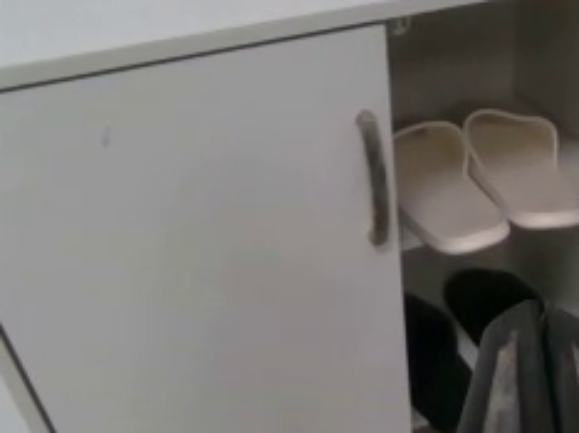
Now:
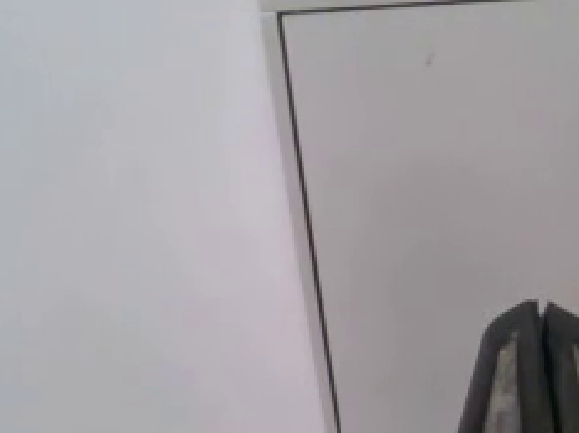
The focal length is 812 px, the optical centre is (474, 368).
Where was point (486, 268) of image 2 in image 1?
[237, 345]
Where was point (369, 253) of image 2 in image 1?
[92, 357]
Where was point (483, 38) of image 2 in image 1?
[165, 103]
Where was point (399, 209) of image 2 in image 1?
[114, 303]
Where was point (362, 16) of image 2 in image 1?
[3, 98]
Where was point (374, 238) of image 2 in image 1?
[93, 340]
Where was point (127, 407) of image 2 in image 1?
out of view
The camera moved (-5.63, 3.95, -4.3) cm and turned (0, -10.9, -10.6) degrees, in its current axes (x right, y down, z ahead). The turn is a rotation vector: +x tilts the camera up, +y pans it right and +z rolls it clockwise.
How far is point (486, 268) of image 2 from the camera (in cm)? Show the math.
In image 1: (237, 345)
Lens distortion: small
Corrected for the turn = (237, 345) rotated by (0, 10.9, 10.6) degrees = (405, 318)
Disparity in x = 405 - 486 = -81 px
Pixels from centre = 405 - 474 = -69 px
Depth = (focal length * move right - pixels from centre * move ahead) / disparity = (812 * (-5.63) - (-69) * (-4.3)) / (-81) = (-4571.56 - 296.7) / (-81) = -4868.26 / (-81) = 60.1 cm
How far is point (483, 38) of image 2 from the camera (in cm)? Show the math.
In image 1: (165, 103)
Lens distortion: small
Corrected for the turn = (165, 103) rotated by (0, 10.9, 10.6) degrees = (381, 79)
Disparity in x = 381 - 483 = -102 px
Pixels from centre = 381 - 474 = -93 px
Depth = (focal length * move right - pixels from centre * move ahead) / disparity = (812 * (-5.63) - (-93) * (-4.3)) / (-102) = (-4571.56 - 399.9) / (-102) = -4971.46 / (-102) = 48.7 cm
